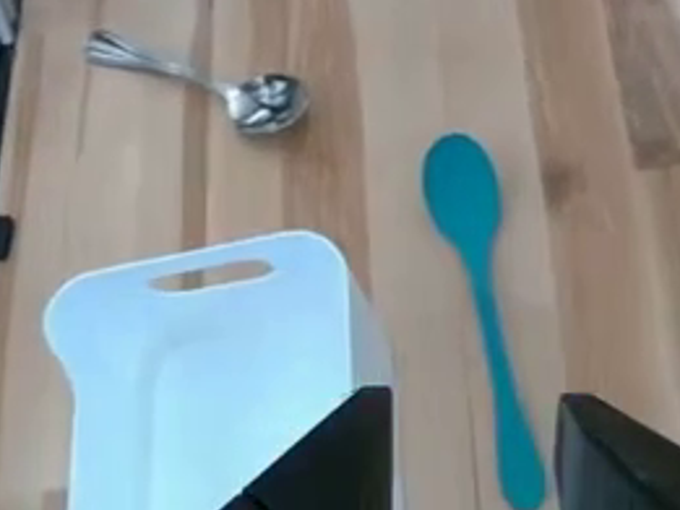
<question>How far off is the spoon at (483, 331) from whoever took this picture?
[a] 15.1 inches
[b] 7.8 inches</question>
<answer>a</answer>
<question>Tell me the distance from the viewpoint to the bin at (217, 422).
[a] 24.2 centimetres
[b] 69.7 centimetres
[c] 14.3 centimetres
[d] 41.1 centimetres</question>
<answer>d</answer>
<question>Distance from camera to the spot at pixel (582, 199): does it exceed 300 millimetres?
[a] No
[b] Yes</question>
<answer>b</answer>
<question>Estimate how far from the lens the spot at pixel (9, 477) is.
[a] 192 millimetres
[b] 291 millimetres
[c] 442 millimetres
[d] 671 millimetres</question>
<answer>c</answer>
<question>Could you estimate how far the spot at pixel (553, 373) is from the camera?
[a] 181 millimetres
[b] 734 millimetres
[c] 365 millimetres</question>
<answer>c</answer>
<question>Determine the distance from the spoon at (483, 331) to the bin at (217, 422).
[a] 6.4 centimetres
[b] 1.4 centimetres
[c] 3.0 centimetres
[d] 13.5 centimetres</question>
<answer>d</answer>
